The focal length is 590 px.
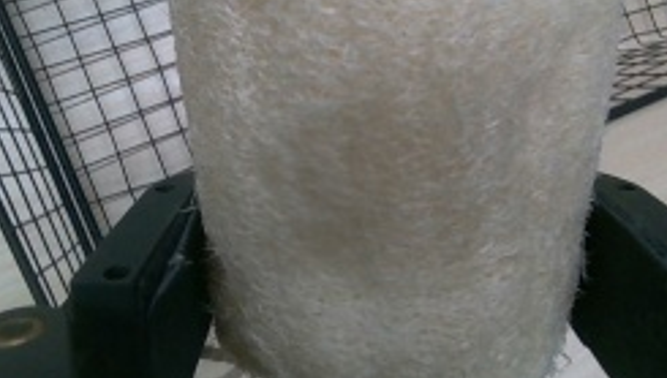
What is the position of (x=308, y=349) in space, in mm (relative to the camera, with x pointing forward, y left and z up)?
(69, 3, -19)

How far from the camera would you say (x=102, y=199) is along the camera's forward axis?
0.734ft

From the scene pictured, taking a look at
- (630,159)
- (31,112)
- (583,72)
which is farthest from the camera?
(630,159)

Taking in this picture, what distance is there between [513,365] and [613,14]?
0.137ft

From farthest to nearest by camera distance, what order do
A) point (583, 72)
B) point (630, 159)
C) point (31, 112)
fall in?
point (630, 159) → point (31, 112) → point (583, 72)

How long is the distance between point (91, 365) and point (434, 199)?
0.145 feet

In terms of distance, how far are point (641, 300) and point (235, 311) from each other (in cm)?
5.1

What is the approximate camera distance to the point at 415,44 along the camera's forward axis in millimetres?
53

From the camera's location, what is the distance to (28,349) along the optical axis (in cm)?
6.2

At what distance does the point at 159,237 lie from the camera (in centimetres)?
7.7

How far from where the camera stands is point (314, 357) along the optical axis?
69mm

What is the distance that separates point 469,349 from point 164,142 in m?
0.183

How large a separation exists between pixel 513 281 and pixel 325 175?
0.082 feet

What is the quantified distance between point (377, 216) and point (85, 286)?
3.4 centimetres

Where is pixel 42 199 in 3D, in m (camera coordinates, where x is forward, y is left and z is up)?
(0.218, 0.108, -0.004)

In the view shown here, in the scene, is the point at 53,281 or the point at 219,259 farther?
the point at 53,281

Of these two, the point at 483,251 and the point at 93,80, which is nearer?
the point at 483,251

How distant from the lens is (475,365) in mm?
70

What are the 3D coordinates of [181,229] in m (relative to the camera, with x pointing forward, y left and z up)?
(0.082, 0.021, -0.006)

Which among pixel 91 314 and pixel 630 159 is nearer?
pixel 91 314

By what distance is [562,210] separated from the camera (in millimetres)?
65

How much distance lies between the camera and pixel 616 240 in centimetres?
7.9

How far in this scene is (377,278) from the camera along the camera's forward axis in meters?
0.065
